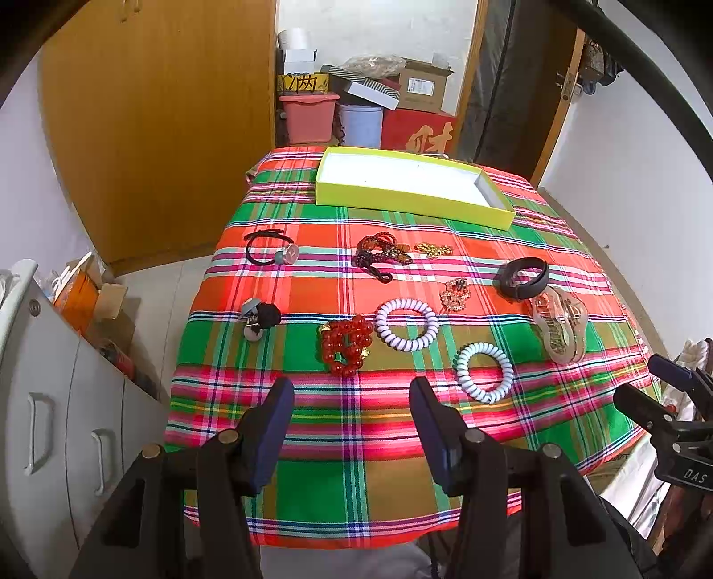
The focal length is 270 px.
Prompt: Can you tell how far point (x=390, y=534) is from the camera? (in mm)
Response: 128 mm

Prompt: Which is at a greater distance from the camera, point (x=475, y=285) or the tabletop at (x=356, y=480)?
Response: point (x=475, y=285)

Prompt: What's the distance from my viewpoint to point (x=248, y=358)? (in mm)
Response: 198 mm

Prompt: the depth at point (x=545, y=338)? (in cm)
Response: 22.9 cm

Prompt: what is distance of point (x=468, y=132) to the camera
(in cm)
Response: 148.6 cm

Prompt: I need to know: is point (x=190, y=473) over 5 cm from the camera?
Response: yes

